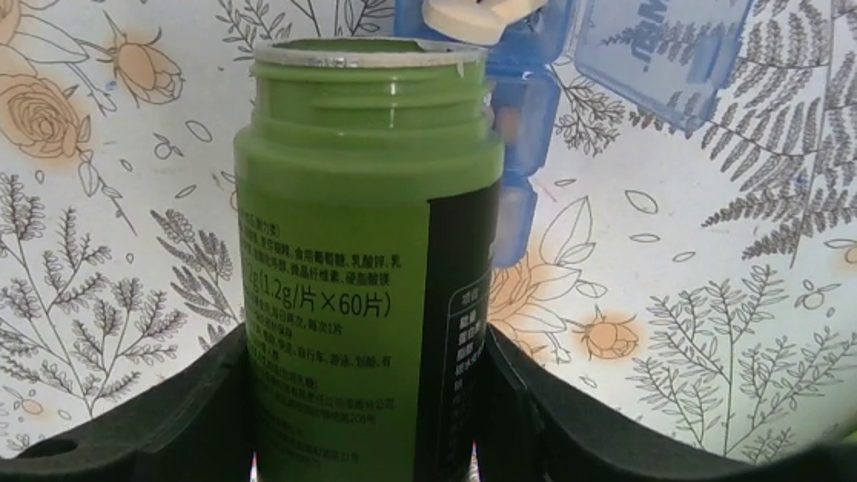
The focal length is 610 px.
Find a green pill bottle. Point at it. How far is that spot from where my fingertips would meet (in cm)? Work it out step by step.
Where the fingertips would meet: at (368, 334), depth: about 14.9 cm
Green pill bottle: at (367, 151), depth: about 9.0 cm
Forward = object depth - fingertip depth = 9.0 - 14.9 = -5.9 cm
Right of the fingertips: about 0.0 cm
Down from the fingertips: about -3.5 cm
Total distance = sqrt(forward^2 + right^2 + down^2) = sqrt((-5.9)^2 + 0.0^2 + (-3.5)^2) = 6.9 cm
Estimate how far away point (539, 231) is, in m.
0.19
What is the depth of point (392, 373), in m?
0.10
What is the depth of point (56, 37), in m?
0.16
